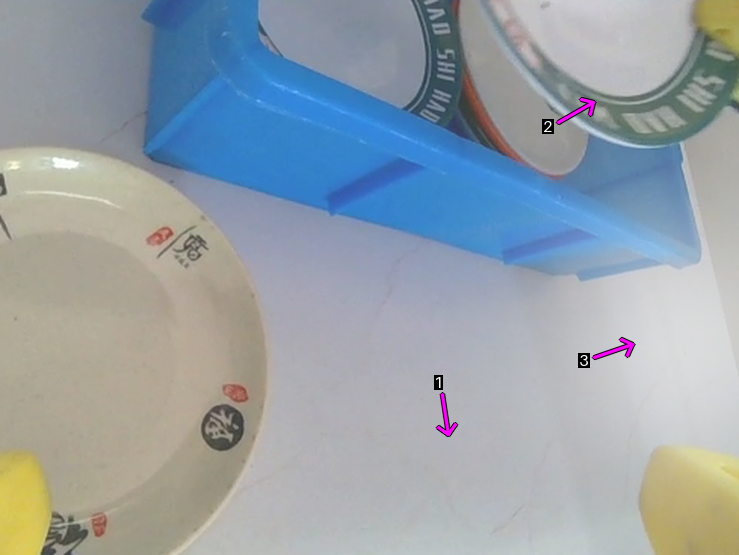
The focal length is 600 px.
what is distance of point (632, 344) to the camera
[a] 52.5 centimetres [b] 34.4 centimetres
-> [a]
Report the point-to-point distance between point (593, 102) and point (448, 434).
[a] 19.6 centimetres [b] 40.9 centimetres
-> [a]
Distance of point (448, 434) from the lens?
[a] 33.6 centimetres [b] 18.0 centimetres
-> [a]
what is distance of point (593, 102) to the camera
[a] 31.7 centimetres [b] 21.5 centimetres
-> [b]
